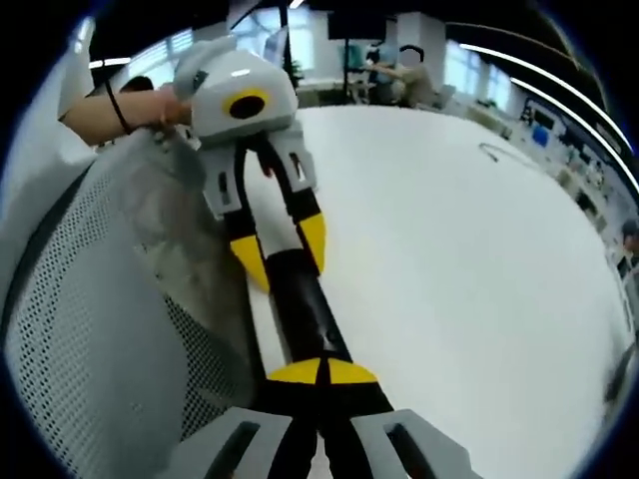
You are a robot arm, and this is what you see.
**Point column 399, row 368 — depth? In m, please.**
approx. 0.131 metres

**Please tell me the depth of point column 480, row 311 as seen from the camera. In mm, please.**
approx. 151 millimetres

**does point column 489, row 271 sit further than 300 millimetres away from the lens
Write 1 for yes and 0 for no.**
0

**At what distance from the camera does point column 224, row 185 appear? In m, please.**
approx. 0.153 metres

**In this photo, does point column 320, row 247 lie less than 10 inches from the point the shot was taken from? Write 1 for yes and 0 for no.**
1

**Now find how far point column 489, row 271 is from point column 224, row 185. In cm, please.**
approx. 27.5 centimetres

